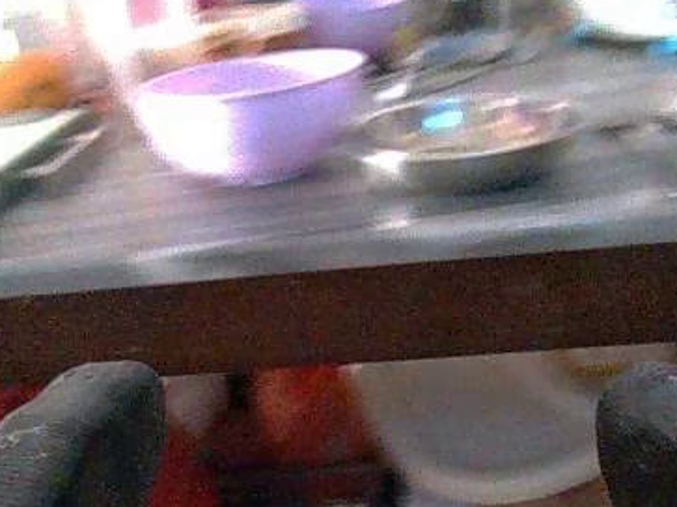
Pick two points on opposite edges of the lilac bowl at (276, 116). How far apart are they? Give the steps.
Real size ≈ 13.1 cm
Edge pixels: (146, 134), (359, 106)
Apparent size = √((359 − 146)² + (134 − 106)²) = 215 px
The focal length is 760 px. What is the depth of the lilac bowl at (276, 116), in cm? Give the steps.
Distance = focal length × real size ÷ apparent size = 760 × 13.1 ÷ 215 = 46.3 cm
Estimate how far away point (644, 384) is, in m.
0.094
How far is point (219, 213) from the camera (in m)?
0.438
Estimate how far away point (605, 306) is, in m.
0.403
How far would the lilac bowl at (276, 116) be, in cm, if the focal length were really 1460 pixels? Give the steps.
Distance = focal length × real size ÷ apparent size = 1460 × 13.1 ÷ 215 = 89.0 cm
